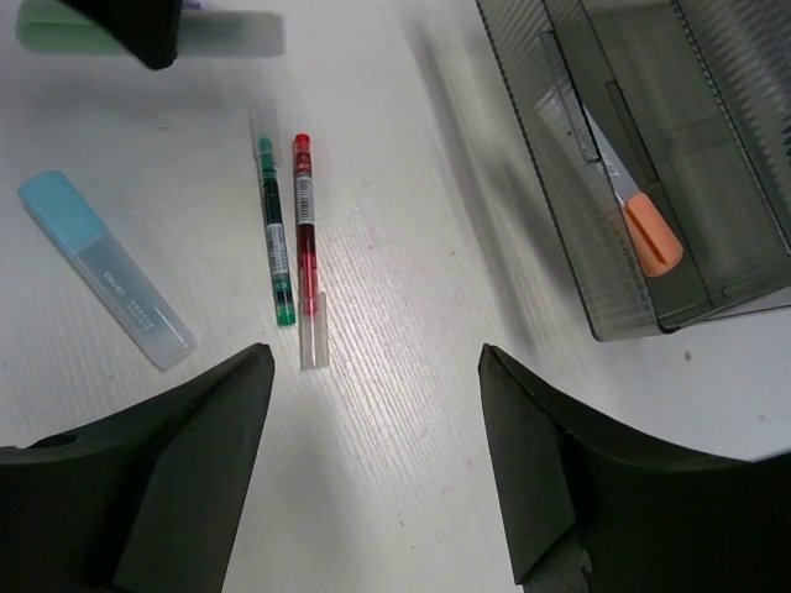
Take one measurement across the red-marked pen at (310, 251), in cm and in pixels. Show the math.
Real size ≈ 14.0 cm
Endpoints: (306, 135), (315, 367)
Size in pixels = √((315 - 306)² + (367 - 135)²) = 232 px
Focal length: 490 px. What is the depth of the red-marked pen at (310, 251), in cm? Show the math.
Distance from the camera = focal length × real size / size in pixels = 490 × 14.0 / 232 = 29.6 cm
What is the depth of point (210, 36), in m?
0.30
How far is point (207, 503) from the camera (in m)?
0.10
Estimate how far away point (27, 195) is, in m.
0.24
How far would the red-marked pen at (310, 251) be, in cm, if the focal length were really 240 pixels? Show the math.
Distance from the camera = focal length × real size / size in pixels = 240 × 14.0 / 232 = 14.5 cm
